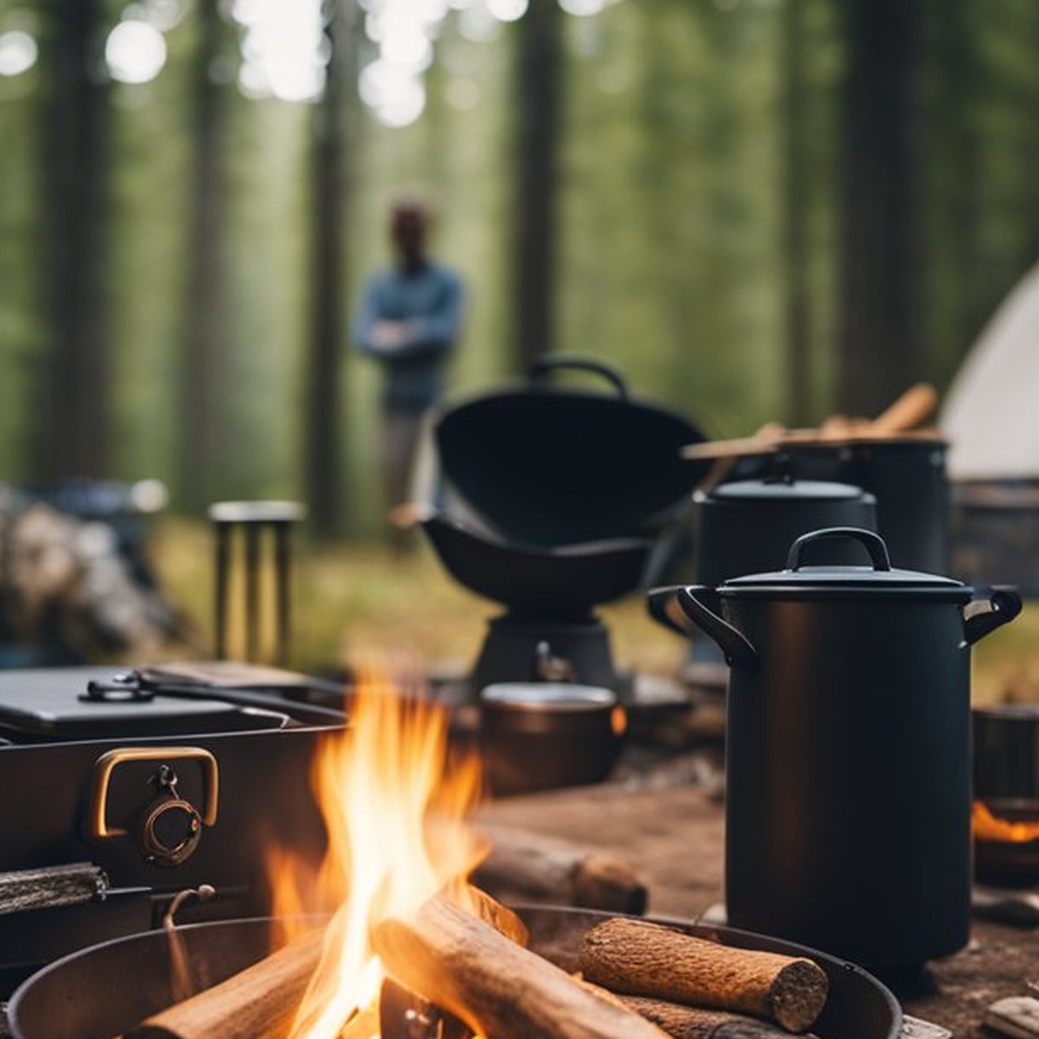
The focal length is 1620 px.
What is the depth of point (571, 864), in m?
3.385
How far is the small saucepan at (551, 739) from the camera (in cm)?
346.7
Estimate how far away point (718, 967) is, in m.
2.309
